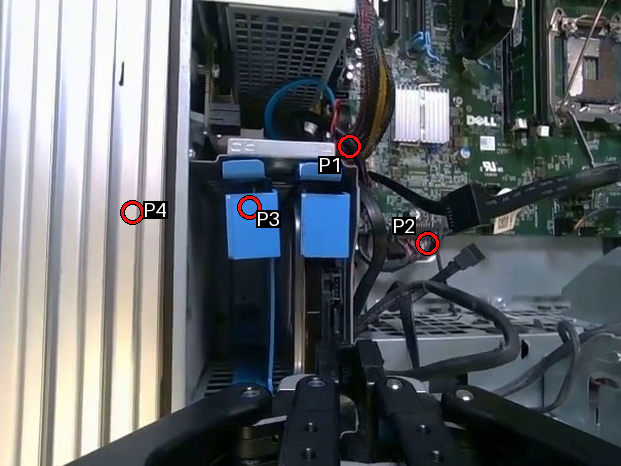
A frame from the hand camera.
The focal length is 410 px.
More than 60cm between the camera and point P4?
No.
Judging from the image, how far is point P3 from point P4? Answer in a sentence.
My estimate is 18.1cm.
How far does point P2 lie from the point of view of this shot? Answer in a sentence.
It's 31.2cm away.
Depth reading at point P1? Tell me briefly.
Around 22.7cm.
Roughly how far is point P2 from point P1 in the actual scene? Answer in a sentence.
It's about 12.3cm.
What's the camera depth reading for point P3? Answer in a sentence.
I'd estimate 16.2cm.
